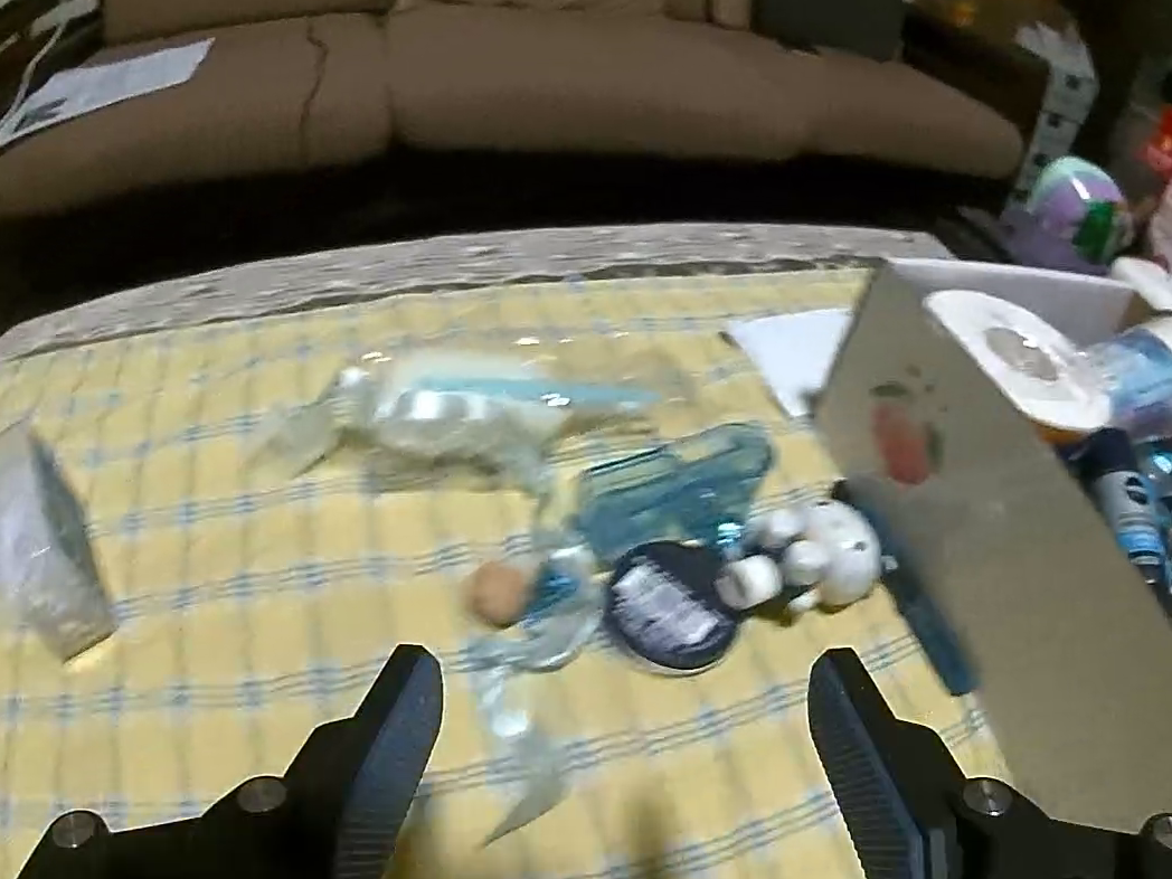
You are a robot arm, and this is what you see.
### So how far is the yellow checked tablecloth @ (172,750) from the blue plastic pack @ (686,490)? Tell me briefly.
Roughly 0.224 metres.

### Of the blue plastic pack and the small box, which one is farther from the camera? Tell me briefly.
Probably the blue plastic pack.

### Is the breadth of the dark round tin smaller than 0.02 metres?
Nope.

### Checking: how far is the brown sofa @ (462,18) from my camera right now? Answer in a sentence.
That's 0.915 metres.

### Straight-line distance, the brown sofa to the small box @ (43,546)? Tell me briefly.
Straight line: 1.070 metres.

